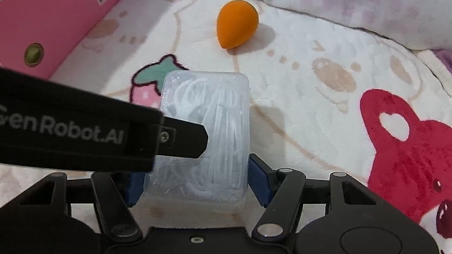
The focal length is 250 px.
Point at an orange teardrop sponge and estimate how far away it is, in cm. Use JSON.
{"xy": [236, 28], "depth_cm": 19.0}
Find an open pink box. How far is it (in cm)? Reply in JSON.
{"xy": [43, 3], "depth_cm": 16.8}
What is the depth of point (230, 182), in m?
0.112
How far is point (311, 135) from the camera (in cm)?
15.7
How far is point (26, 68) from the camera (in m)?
0.179
